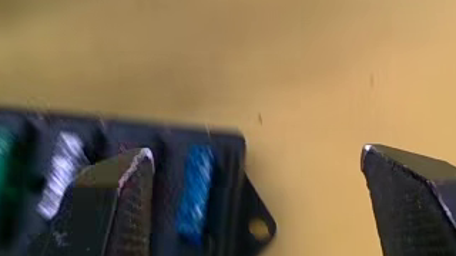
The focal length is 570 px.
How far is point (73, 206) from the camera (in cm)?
7.2
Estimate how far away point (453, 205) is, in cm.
7.1
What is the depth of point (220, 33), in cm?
17.7
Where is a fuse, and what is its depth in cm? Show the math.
Position in the image: (201, 161)
Edges: (187, 239), (202, 145)
Size in pixels = √((202 - 187)² + (239 - 145)²) = 95 px
Physical size ≈ 2.2 cm
Depth = focal length × physical size / size in pixels = 570 × 2.2 / 95 = 13.2 cm
